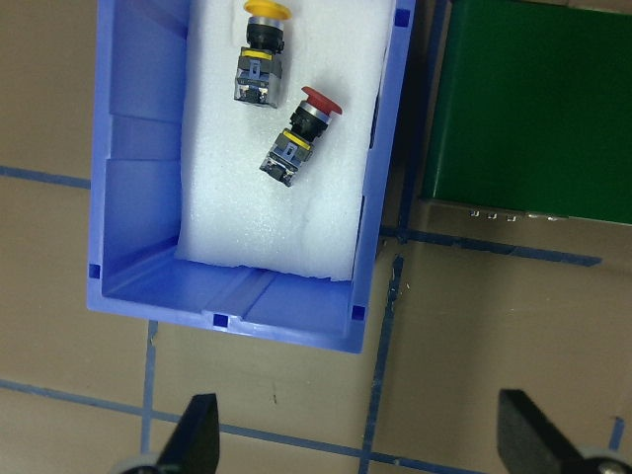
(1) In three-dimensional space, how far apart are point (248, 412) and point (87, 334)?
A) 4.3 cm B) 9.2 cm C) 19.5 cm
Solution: C
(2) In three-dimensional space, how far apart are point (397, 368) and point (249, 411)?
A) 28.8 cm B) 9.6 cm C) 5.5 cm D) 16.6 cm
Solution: D
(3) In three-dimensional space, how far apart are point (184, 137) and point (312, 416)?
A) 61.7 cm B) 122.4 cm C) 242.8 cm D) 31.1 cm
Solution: D
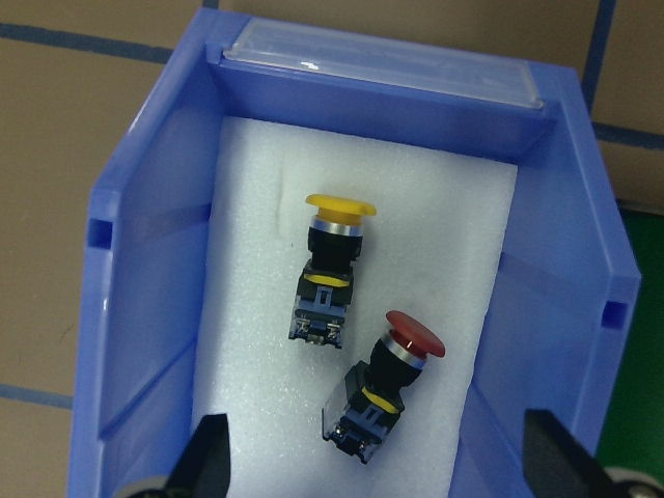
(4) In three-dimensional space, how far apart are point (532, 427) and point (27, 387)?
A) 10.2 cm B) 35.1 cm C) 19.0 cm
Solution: B
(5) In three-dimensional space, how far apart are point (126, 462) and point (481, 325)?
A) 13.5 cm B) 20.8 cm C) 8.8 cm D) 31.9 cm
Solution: B
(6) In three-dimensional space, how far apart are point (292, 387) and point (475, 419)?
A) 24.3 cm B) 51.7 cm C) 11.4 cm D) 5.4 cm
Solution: C
